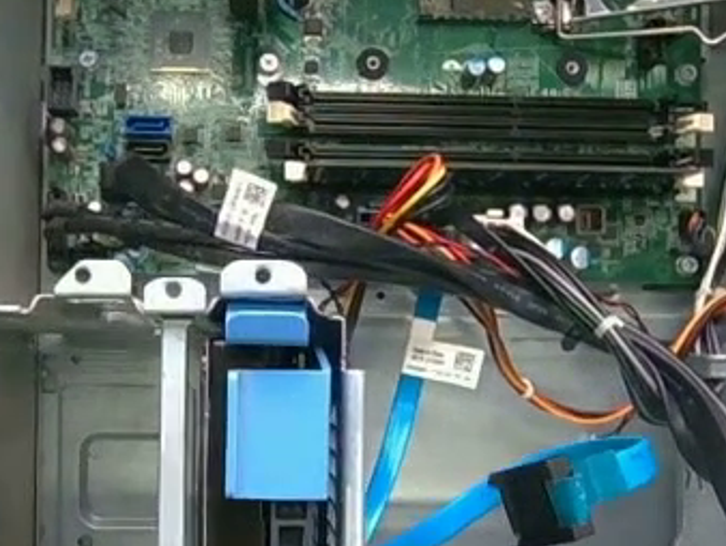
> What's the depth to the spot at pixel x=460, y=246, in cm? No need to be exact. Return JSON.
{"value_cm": 27}
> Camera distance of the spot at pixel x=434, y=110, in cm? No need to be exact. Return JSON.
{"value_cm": 32}
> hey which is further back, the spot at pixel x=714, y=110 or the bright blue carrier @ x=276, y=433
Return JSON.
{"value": "spot at pixel x=714, y=110"}
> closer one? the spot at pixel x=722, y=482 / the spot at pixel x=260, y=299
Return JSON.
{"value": "spot at pixel x=260, y=299"}
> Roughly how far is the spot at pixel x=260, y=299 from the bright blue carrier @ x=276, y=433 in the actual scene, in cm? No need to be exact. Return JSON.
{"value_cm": 3}
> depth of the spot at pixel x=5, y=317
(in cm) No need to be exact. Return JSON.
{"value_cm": 18}
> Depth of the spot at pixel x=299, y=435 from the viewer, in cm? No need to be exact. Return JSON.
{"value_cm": 17}
